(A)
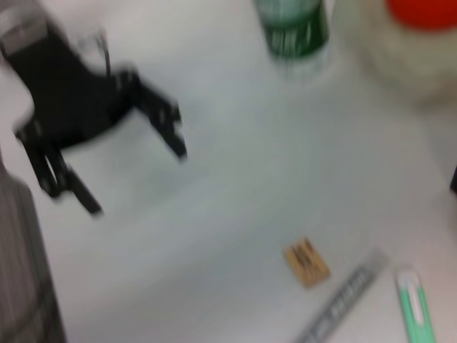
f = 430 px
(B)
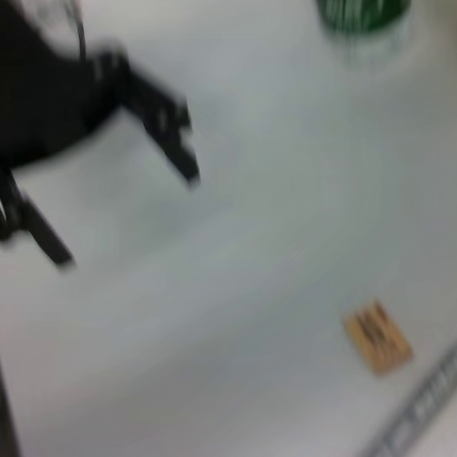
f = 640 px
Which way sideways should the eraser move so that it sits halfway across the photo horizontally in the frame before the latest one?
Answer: left
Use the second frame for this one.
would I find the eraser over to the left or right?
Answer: right
